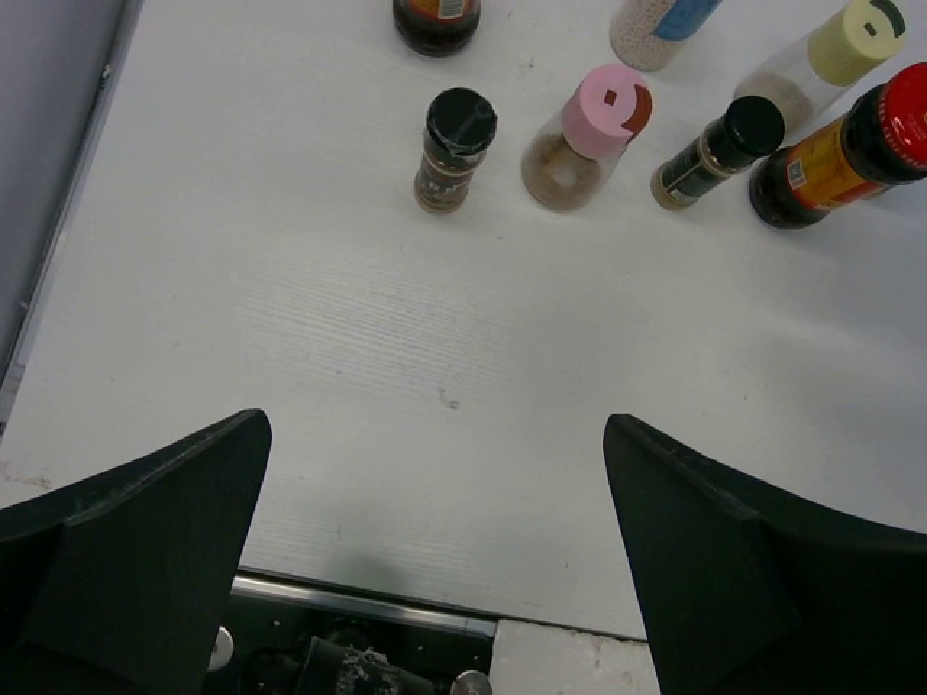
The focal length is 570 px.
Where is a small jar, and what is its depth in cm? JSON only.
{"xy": [571, 158], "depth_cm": 36.8}
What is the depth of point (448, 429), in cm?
40.6
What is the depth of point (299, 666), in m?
0.266
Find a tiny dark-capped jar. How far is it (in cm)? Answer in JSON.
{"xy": [748, 133], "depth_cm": 34.6}
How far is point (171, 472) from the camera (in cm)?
9.9
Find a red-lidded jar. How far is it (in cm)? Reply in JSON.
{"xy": [871, 151], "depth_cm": 34.7}
